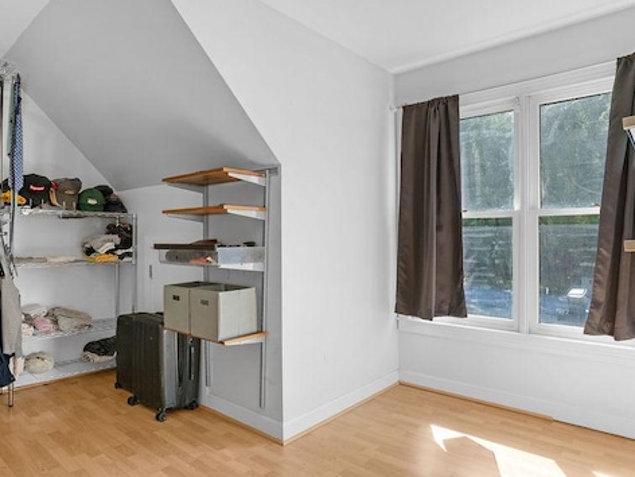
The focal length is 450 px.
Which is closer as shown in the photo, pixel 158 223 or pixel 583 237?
pixel 583 237

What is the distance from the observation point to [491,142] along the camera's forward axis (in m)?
3.39

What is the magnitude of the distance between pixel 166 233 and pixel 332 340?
170 cm

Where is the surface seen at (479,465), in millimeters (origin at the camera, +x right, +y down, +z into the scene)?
(865, 1212, 2415)

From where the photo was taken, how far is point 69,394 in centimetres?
343

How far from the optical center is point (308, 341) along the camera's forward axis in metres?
2.92

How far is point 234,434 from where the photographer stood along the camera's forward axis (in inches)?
109

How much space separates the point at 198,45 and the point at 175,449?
2236 mm

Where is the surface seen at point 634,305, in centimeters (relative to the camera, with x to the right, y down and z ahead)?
(183, 39, 264)

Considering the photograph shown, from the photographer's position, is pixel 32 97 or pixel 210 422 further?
pixel 32 97

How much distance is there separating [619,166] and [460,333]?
1.52m

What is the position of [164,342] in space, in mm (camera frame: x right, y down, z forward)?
(-1033, 705, 3019)

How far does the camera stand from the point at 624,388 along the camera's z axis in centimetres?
276

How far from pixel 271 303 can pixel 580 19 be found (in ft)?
8.69

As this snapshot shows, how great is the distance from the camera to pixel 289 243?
279 cm

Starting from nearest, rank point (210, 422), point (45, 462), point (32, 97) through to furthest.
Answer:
point (45, 462), point (210, 422), point (32, 97)

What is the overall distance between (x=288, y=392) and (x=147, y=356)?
1092 mm

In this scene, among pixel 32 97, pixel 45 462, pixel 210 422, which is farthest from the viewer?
pixel 32 97

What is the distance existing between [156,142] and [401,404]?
2.63 metres

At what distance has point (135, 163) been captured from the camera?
372 centimetres

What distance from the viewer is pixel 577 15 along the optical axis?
9.34ft

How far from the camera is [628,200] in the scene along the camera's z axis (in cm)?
264

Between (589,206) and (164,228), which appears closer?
(589,206)
